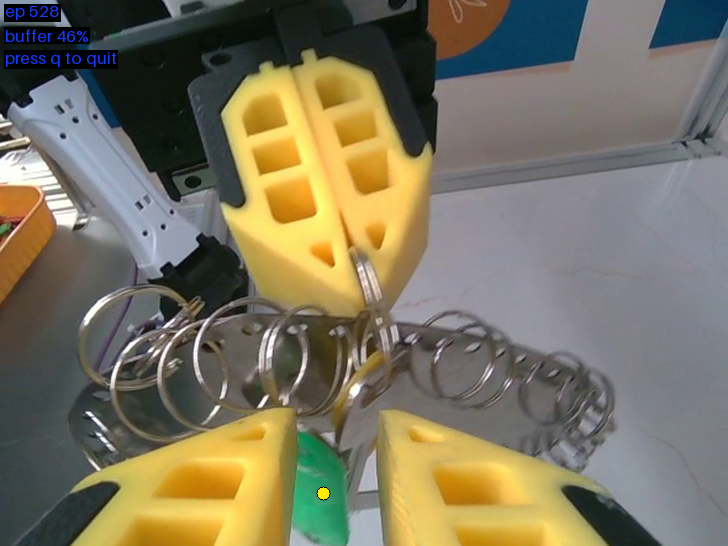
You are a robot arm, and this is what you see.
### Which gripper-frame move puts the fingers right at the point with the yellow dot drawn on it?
0.3 centimeters left, 3.0 centimeters down and 0.9 centimeters forward

